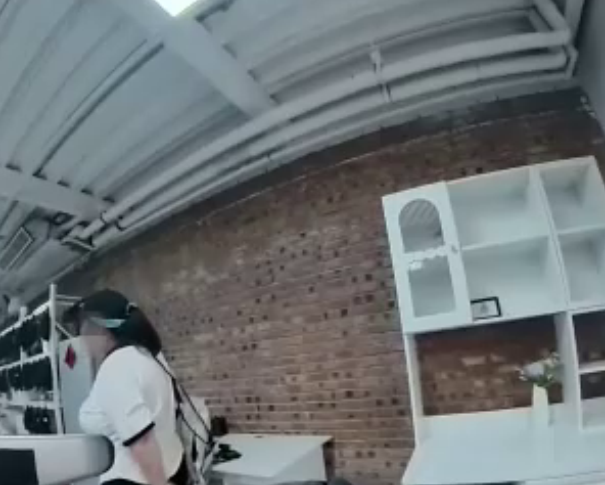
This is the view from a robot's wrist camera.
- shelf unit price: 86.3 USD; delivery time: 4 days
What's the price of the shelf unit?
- The shelf unit's price is 86.3 USD.
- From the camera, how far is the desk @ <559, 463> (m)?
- 0.61 m
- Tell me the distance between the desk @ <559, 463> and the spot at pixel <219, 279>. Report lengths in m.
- 2.15 m
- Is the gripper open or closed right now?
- I can't tell, because the gripper's jaws aren't clearly visible in the photo.
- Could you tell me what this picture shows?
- It shows a tilted view of a room with a brick wall, a white ceiling with pipes, white furniture, and a person in a dark cap and white top standing on the left.
